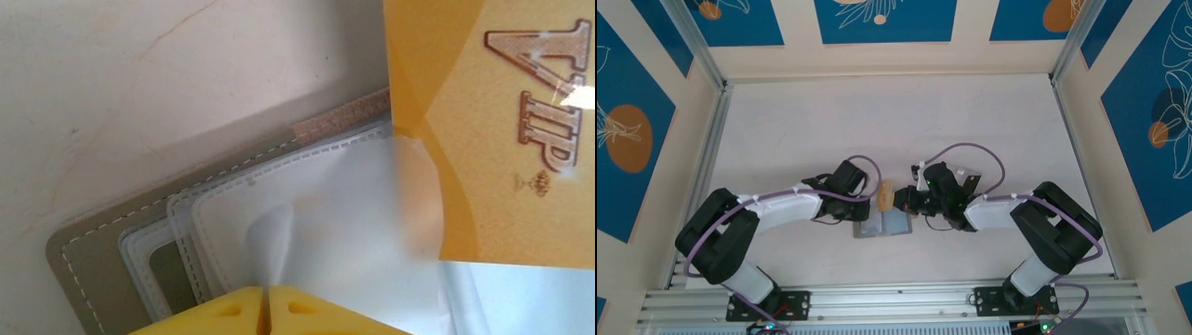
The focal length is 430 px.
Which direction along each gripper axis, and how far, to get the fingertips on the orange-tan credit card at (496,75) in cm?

right by 4.2; up by 5.1; forward by 0.7

